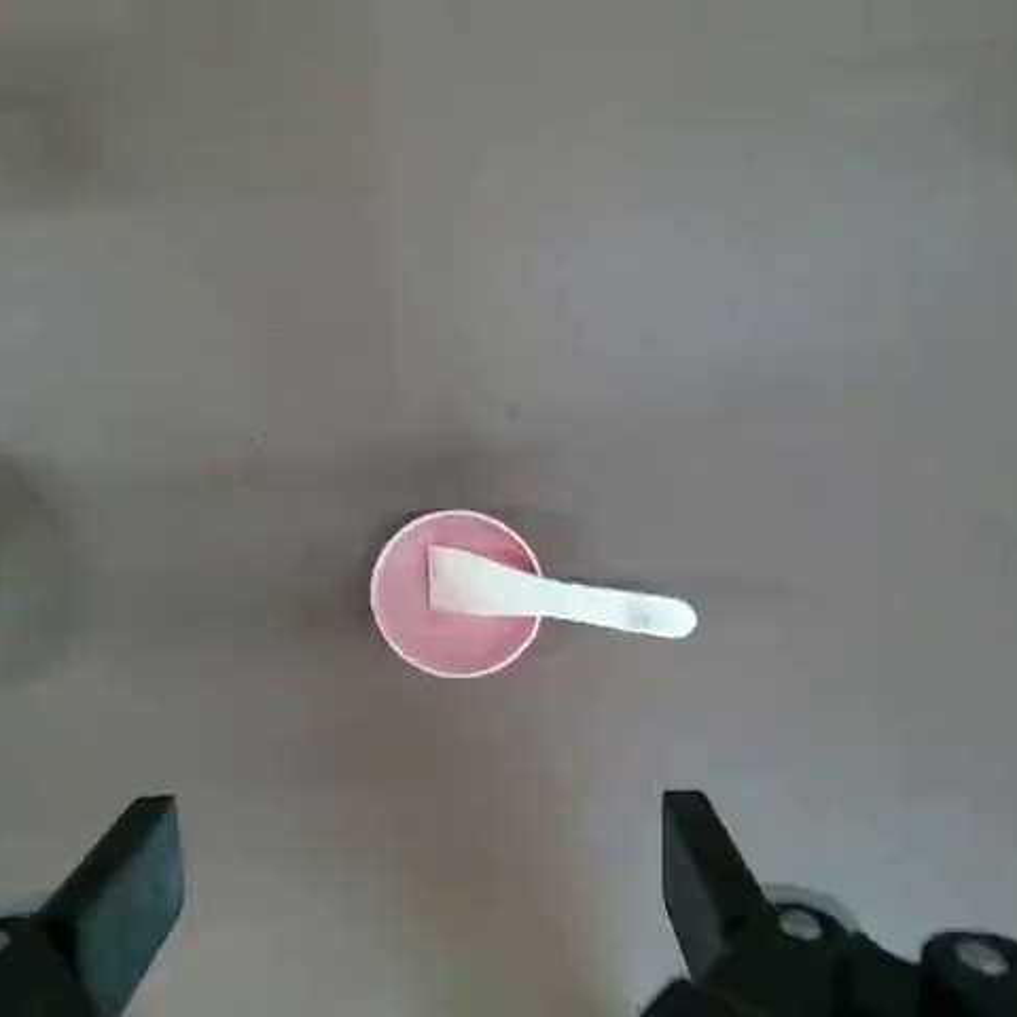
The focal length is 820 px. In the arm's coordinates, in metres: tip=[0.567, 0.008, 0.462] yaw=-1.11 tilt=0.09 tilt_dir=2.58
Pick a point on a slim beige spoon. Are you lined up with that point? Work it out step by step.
Slim beige spoon: at (566, 600)
Where the gripper would land: (510, 485)
Gap right in the image ≈ 0.040 m
Gap up in the image ≈ -0.068 m
Image right, in the arm's axes = (cos(yaw), sin(yaw)) = (cos(-1.11), sin(-1.11)) = (0.445, -0.896)
Image up, in the arm's axes = (-sin(yaw), cos(yaw)) = (0.896, 0.445)
Move = gap right × image right + gap up × image up = 0.040 × (0.445, -0.896) + (-0.068) × (0.896, 0.445) = (-0.043, -0.066) m
Goal = tip + move = (0.567, 0.008) + (-0.043, -0.066) = (0.524, -0.058) m
Distance to move = √((-0.043)² + (-0.066)²) = 0.079 m
Lined up (within 0.02 m)? 0.079 ≥ 0.02, so no
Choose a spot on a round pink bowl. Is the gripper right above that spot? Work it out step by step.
Round pink bowl: at (401, 611)
Where the gripper would land: (510, 485)
Gap right in the image ≈ -0.076 m
Gap up in the image ≈ -0.085 m
Image right, in the arm's axes = (cos(yaw), sin(yaw)) = (cos(-1.11), sin(-1.11)) = (0.445, -0.896)
Image up, in the arm's axes = (-sin(yaw), cos(yaw)) = (0.896, 0.445)
Move = gap right × image right + gap up × image up = -0.076 × (0.445, -0.896) + (-0.085) × (0.896, 0.445) = (-0.110, 0.030) m
Goal = tip + move = (0.567, 0.008) + (-0.110, 0.030) = (0.457, 0.038) m
Distance to move = √((-0.110)² + 0.030²) = 0.114 m
Lined up (within 0.02 m)? 0.114 ≥ 0.02, so no
